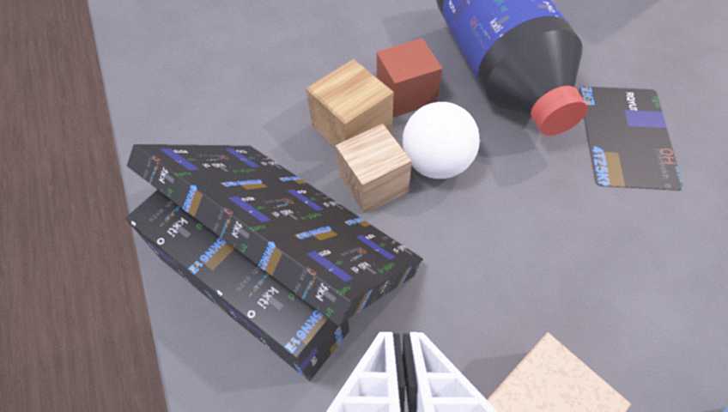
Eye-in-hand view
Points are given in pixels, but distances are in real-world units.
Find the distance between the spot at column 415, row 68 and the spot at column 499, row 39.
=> About 5.5 cm.
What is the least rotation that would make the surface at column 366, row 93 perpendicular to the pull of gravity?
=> About 0°.
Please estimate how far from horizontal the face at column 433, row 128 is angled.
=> About 25°.
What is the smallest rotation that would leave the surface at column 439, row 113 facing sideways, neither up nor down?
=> About 80°.
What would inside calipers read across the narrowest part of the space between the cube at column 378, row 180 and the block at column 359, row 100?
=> About 0.8 cm.
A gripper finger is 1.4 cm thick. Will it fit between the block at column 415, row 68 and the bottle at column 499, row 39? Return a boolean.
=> True
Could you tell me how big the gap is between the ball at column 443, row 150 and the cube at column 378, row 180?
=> About 0.4 cm.
